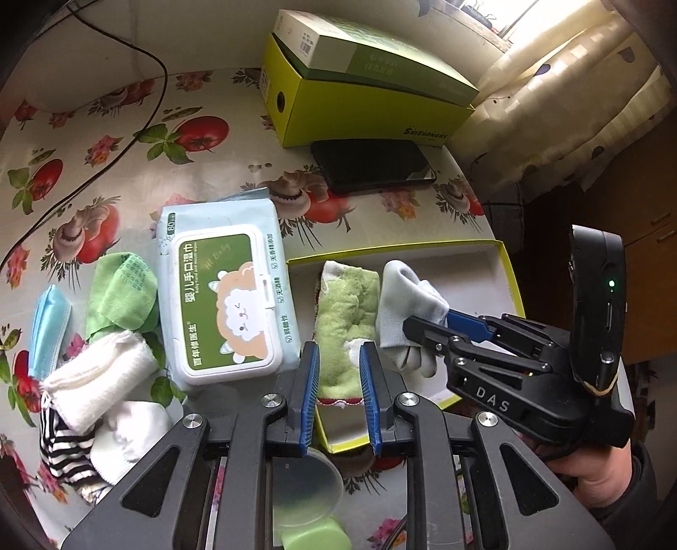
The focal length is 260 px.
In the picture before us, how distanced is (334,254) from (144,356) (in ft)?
0.60

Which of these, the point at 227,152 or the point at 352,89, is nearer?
the point at 352,89

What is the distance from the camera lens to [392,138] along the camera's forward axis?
0.32 meters

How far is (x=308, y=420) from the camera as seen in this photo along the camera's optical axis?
0.08 metres

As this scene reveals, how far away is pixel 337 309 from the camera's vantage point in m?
0.19

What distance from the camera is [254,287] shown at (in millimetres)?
150

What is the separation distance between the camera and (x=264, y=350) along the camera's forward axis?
0.463 ft

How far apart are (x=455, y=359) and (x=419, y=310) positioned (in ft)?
0.20

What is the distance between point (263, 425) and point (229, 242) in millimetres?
120

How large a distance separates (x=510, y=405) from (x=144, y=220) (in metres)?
0.31

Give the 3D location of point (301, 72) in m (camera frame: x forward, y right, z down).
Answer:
(0.182, -0.032, -0.197)

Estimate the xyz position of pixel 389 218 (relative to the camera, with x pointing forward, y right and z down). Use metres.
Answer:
(0.283, 0.059, -0.074)

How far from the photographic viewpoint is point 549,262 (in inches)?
26.94

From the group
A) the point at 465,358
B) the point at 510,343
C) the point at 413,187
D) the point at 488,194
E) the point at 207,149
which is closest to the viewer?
the point at 465,358

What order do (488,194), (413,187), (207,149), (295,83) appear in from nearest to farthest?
1. (295,83)
2. (207,149)
3. (413,187)
4. (488,194)

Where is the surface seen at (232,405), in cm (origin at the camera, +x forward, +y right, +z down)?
(14.5, -6.7, 7.8)

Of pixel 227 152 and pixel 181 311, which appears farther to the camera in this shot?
pixel 227 152

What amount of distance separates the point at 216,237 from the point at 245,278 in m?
0.03

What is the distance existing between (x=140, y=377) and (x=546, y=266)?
1.06 meters

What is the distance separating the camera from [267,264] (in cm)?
16.0

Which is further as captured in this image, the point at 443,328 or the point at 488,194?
the point at 488,194

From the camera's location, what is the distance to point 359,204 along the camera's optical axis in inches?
10.79

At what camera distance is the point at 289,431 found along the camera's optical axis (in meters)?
0.07
